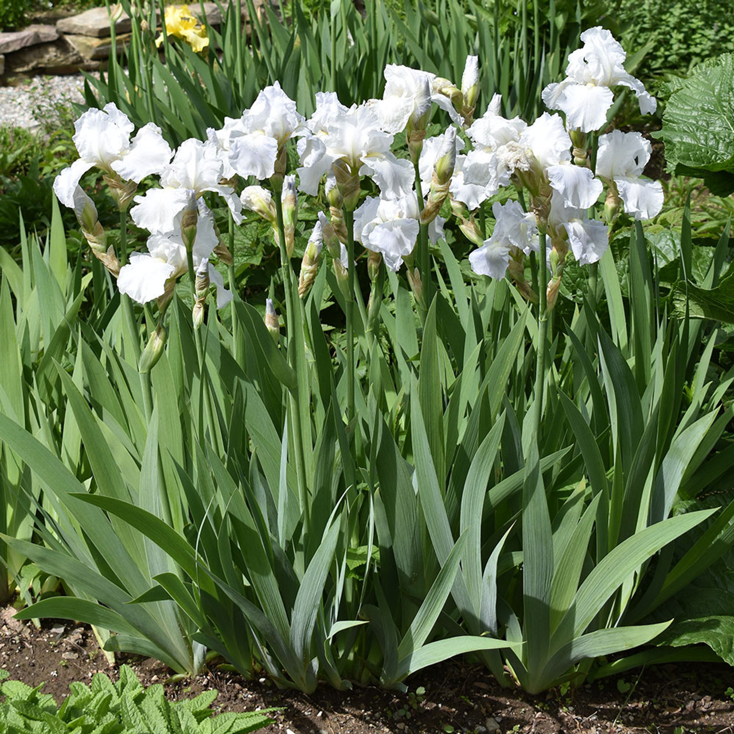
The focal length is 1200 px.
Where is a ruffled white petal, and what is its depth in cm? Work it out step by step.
Position in the image: (102, 135)
Edges: (86, 159), (119, 110)
Size in pixels = √((119 − 86)² + (159 − 110)²) = 59 px
Actual size ≈ 7.6 cm
Distance = focal length × actual size ÷ size in pixels = 1200 × 7.6 ÷ 59 = 154.6 cm
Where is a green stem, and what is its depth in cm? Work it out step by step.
Position in the image: (293, 364)
Edges: (279, 191), (305, 534)
Size in pixels = √((305 − 279)² + (534 − 191)²) = 344 px
Actual size ≈ 46.2 cm
Distance = focal length × actual size ÷ size in pixels = 1200 × 46.2 ÷ 344 = 161.2 cm
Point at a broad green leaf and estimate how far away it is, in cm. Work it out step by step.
Position in the image: (619, 572)
Edges: (550, 641), (712, 510)
Size in pixels = √((712 − 550)² + (641 − 510)²) = 208 px
Actual size ≈ 27.5 cm
Distance = focal length × actual size ÷ size in pixels = 1200 × 27.5 ÷ 208 = 158.7 cm
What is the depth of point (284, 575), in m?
1.636
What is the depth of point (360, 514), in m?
1.755
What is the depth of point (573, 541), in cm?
158.8
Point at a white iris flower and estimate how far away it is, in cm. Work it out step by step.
Position in the image: (351, 149)
Edges: (308, 125), (413, 178)
Size in pixels = √((413 − 308)² + (178 − 125)²) = 118 px
Actual size ≈ 14.7 cm
Distance = focal length × actual size ÷ size in pixels = 1200 × 14.7 ÷ 118 = 149.5 cm
